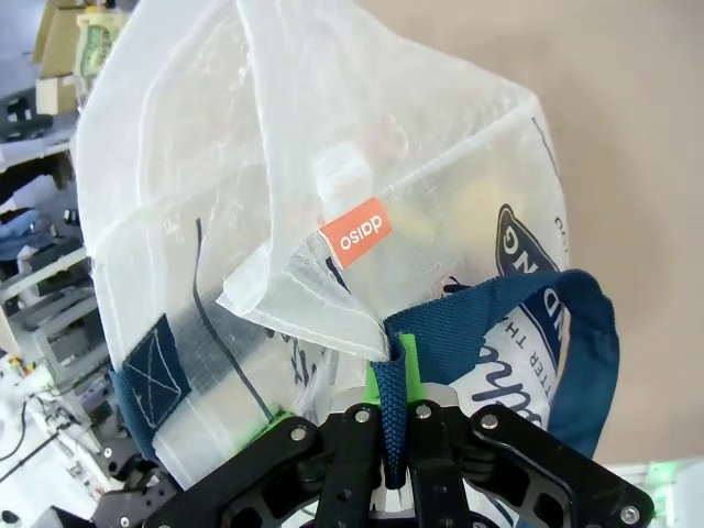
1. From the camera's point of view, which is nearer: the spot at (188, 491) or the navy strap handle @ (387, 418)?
the spot at (188, 491)
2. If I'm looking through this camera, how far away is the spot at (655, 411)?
0.323 m
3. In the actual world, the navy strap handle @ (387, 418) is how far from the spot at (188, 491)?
0.056 m
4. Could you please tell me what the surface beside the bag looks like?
A plain tan surface
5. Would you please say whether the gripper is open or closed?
Closed on a strap
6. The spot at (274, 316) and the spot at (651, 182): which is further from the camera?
the spot at (651, 182)
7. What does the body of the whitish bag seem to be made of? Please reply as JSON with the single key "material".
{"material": "translucent woven plastic"}
